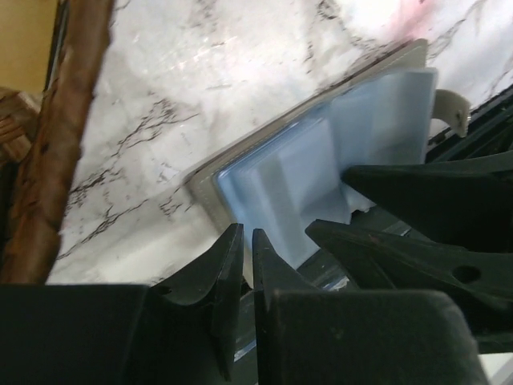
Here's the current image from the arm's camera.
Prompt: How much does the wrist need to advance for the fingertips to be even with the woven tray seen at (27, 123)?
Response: 0.6 centimetres

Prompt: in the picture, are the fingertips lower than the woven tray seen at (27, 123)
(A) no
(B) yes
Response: B

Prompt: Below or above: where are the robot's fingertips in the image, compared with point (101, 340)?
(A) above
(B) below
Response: A

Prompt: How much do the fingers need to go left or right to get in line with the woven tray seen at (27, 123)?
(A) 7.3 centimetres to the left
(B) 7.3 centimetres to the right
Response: A

